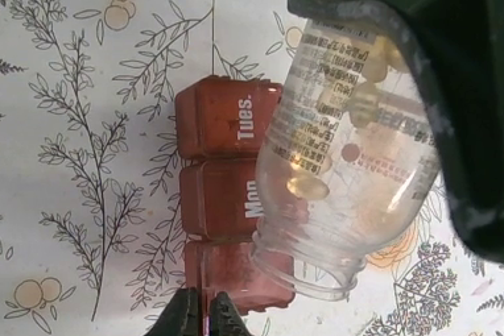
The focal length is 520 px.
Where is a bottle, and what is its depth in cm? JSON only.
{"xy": [348, 160], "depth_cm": 13.4}
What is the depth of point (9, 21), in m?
0.173
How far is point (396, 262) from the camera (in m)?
0.253
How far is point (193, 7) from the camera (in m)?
0.199
